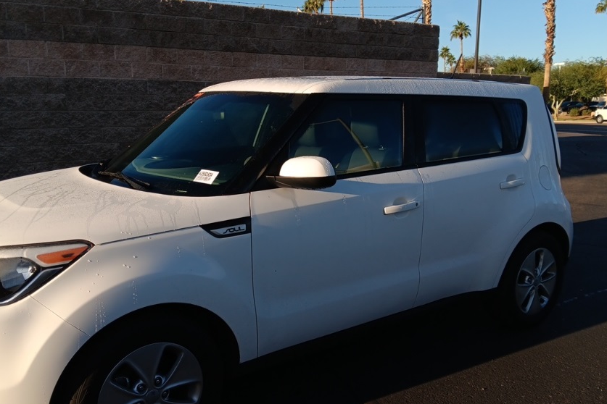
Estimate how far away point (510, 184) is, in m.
3.252
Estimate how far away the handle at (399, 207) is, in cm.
279.9
